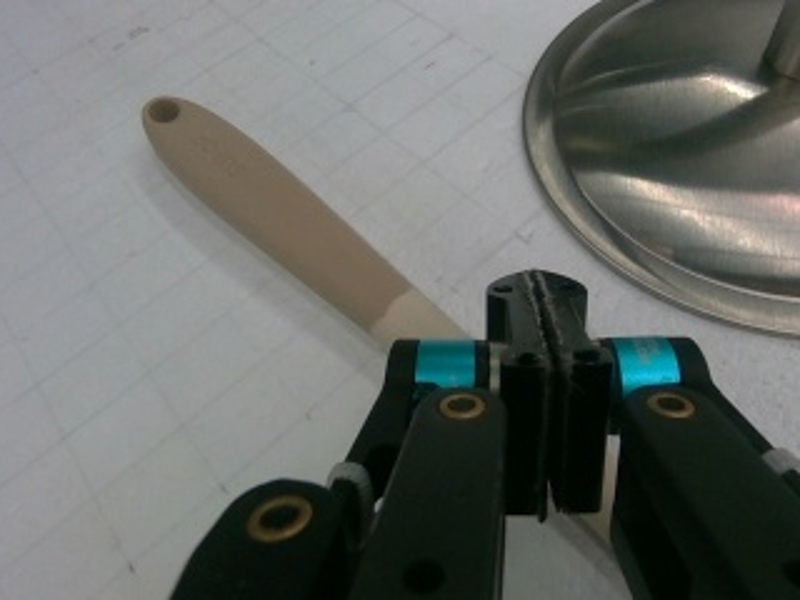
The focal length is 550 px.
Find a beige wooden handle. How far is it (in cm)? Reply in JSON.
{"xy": [283, 226], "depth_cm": 14.5}
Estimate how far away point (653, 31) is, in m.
0.178
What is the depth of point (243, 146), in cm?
15.8
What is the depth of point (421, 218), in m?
0.155
